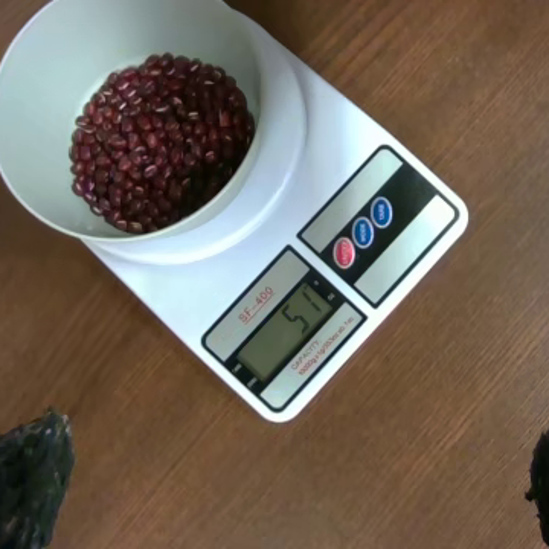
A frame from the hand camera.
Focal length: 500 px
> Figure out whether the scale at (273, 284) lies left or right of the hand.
Left.
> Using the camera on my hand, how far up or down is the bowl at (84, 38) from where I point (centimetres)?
Up: 7.1cm.
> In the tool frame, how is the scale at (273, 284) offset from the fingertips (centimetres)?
Left: 1.8cm, down: 4.4cm, forward: 15.6cm.
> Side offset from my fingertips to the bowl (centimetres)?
Left: 10.6cm.
